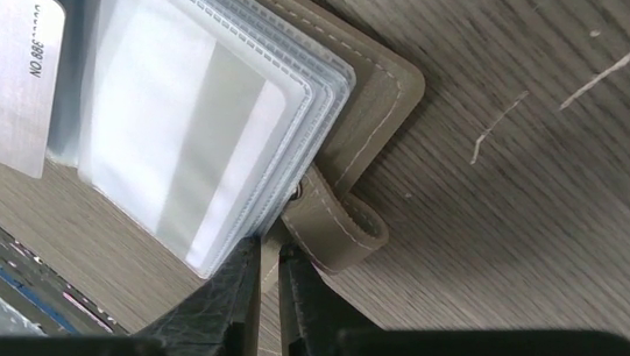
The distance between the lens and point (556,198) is 0.107 m.
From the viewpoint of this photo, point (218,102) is 0.108 m away.
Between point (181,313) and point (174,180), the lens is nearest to point (181,313).
